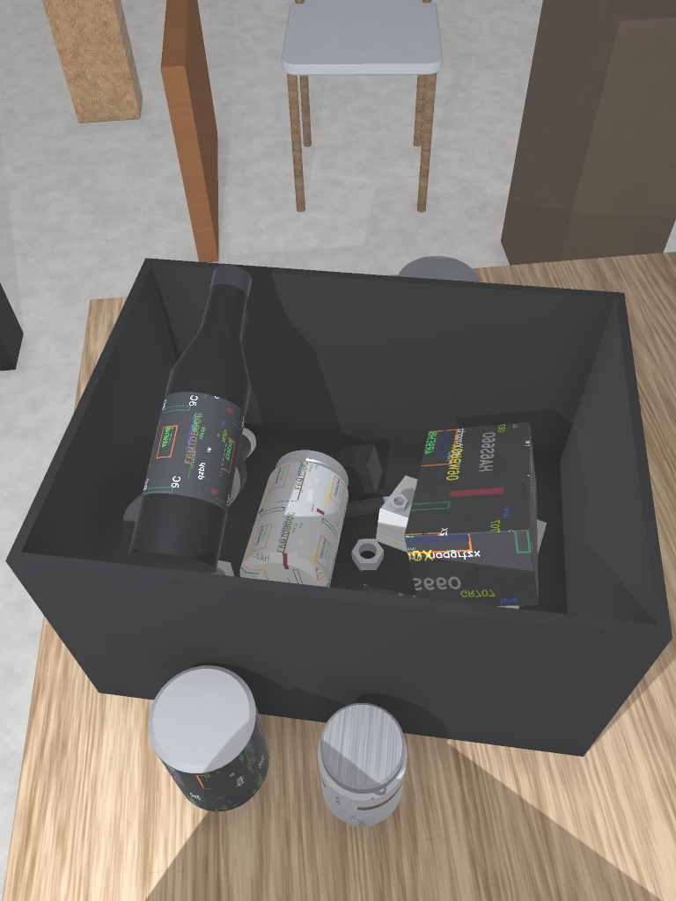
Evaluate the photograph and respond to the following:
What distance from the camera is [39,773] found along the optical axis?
0.610 m

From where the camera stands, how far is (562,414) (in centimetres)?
73.1

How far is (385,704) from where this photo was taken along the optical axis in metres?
0.579

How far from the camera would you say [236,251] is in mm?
2309

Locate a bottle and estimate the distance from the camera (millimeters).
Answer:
(198, 439), 525 millimeters

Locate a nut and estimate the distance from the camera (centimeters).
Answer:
(367, 546), 72.1 centimeters

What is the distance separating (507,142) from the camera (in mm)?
2655

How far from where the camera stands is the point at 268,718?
2.078ft

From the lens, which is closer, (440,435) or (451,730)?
(451,730)

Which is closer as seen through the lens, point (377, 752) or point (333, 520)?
point (377, 752)

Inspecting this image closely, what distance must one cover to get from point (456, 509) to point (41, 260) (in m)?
2.088

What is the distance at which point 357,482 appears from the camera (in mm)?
742

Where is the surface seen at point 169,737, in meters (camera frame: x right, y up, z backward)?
(-0.113, -0.193, -0.516)

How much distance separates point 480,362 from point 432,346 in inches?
1.84

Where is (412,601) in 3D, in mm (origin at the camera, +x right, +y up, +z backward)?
(44, -89, -454)

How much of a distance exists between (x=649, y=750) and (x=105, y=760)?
1.422ft

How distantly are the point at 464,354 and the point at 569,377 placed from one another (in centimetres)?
9.8

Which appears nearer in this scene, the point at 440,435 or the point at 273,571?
the point at 273,571

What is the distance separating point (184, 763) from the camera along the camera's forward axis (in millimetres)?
506
